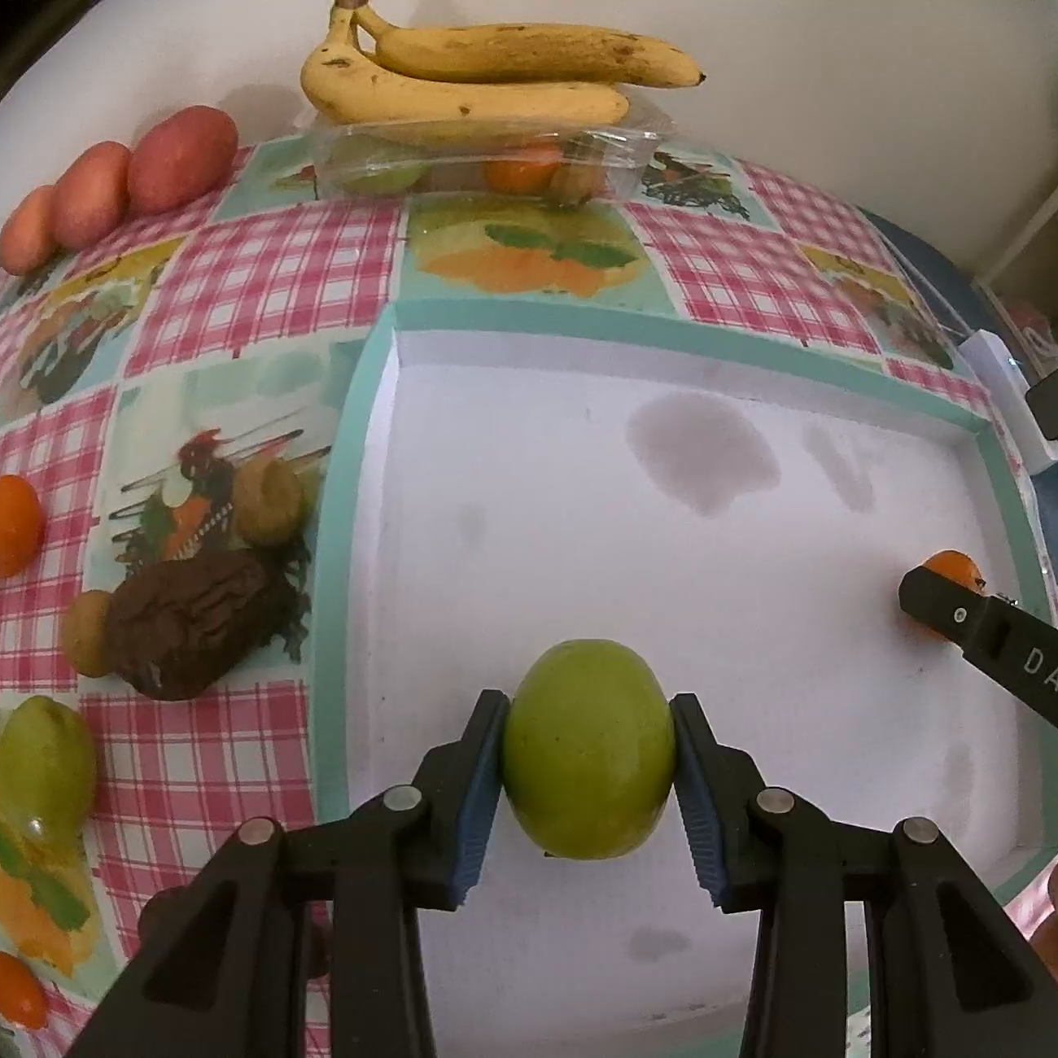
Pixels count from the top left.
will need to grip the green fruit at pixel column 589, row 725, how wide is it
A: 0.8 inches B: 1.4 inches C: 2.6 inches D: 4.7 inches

B

